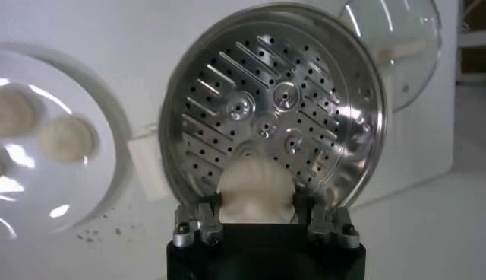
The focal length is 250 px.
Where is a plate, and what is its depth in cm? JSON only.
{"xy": [53, 192], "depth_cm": 45.0}
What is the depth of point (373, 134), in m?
0.348
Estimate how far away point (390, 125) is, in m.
0.595
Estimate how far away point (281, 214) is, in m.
0.239
